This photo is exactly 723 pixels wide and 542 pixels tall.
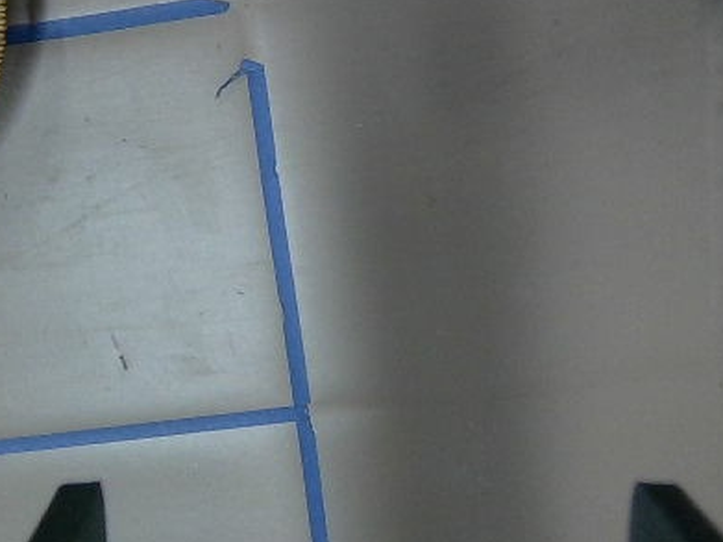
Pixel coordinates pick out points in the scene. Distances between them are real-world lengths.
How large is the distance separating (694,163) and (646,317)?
9.1 centimetres

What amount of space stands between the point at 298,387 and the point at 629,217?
0.21m

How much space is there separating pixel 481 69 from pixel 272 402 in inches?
8.89

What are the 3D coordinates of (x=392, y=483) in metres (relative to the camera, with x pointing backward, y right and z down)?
(-0.528, 0.018, 0.128)

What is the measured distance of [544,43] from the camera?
1.527ft

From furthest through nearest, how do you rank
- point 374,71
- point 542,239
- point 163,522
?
1. point 163,522
2. point 542,239
3. point 374,71

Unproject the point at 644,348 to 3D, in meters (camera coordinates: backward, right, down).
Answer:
(-0.514, 0.162, 0.044)

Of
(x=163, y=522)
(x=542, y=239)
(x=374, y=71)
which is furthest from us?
(x=163, y=522)

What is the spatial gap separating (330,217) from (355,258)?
1.10 inches

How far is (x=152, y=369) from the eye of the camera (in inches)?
19.73

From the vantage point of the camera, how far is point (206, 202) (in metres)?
0.48

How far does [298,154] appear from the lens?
473 millimetres

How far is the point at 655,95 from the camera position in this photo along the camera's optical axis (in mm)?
477

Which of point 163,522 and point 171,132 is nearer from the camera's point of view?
point 171,132

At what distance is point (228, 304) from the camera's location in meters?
0.49

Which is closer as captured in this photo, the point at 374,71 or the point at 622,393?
the point at 374,71

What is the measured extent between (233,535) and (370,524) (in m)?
0.08

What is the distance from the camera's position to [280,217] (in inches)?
18.96

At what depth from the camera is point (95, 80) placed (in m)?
0.46

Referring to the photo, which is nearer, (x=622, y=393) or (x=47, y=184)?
(x=47, y=184)

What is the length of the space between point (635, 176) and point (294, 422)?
0.24m

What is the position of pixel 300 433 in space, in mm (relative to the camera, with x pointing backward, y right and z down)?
(-517, -37, 97)

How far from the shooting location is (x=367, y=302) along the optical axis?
0.50 metres
